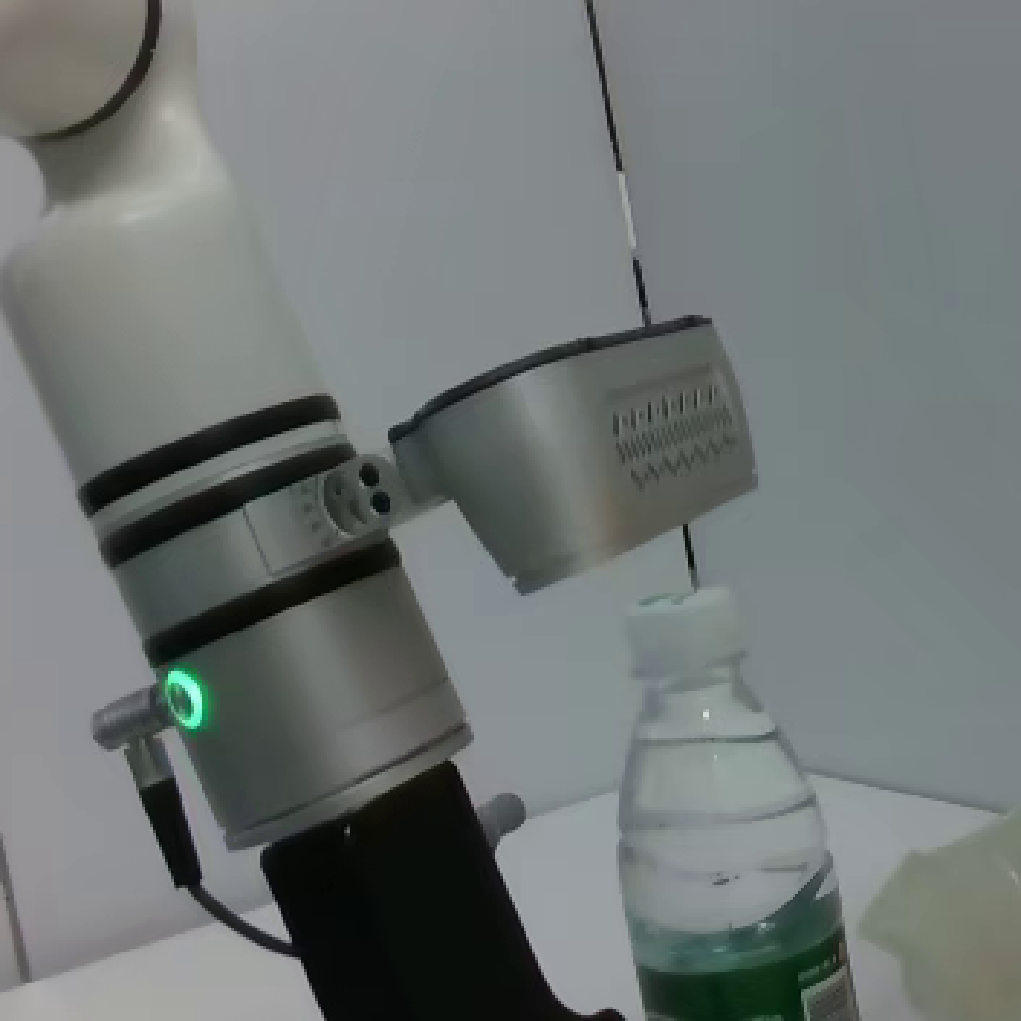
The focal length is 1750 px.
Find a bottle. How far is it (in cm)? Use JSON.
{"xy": [733, 906], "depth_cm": 47.1}
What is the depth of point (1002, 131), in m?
0.76
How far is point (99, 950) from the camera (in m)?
0.90
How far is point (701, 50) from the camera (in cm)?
94.5
